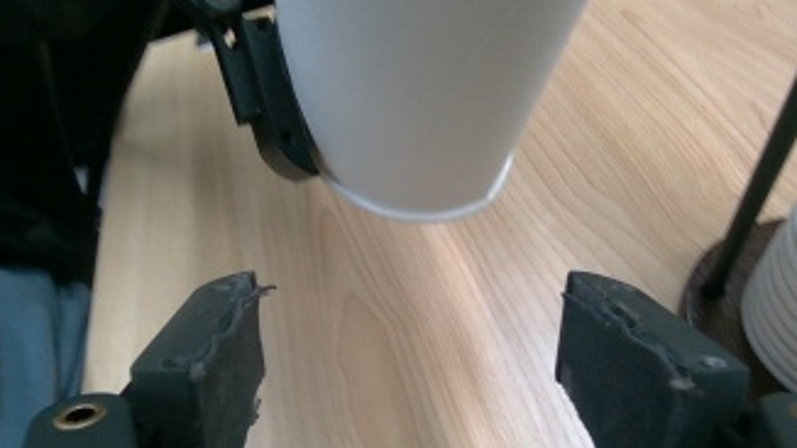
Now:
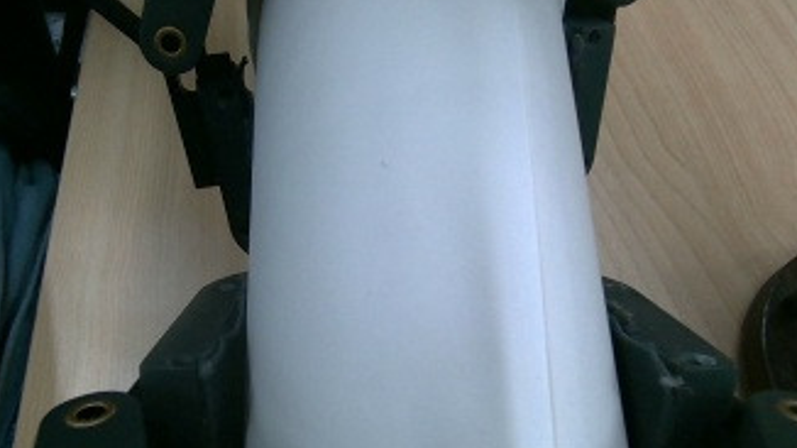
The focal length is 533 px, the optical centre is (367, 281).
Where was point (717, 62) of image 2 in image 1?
[624, 112]
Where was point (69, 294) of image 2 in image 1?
[109, 379]
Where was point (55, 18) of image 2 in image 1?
[80, 169]
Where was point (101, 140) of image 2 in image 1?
[126, 253]
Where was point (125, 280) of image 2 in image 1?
hidden
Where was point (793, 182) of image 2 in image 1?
[701, 195]
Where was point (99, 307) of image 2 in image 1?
hidden
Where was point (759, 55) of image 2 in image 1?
[657, 102]
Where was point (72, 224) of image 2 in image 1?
[107, 322]
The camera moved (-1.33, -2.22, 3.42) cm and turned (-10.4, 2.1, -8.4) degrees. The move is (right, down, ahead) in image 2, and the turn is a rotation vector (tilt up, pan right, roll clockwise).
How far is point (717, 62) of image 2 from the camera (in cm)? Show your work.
Same point in image 1: (624, 112)
Lens distortion: small
Corrected for the turn = (624, 112) rotated by (10.4, -2.1, 8.4) degrees = (648, 44)
Shift in x = 648 - 717 = -69 px
Pixels from centre = 648 - 367 = 281 px
Depth = (focal length × move right - pixels from centre × move ahead) / shift = (533 × (-1.33) - 281 × 3.42) / (-69) = (-708.89 - 961.02) / (-69) = -1669.91 / (-69) = 24.2 cm
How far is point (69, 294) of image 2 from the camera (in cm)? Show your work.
Same point in image 1: (109, 379)
Lens distortion: small
Corrected for the turn = (109, 379) rotated by (10.4, -2.1, 8.4) degrees = (83, 242)
Shift in y = 242 - 294 = -52 px
Pixels from centre = 242 - 281 = -39 px
Depth = (focal length × move down - pixels from centre × move ahead) / shift = (533 × (-2.22) - (-39) × 3.42) / (-52) = (-1183.26 - (-133.38)) / (-52) = -1049.88 / (-52) = 20.2 cm
